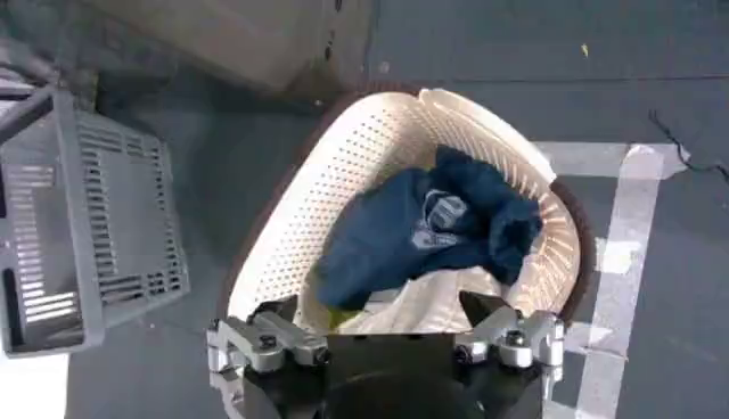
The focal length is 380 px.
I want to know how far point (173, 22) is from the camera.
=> 0.325 m
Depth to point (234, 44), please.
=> 0.384 m
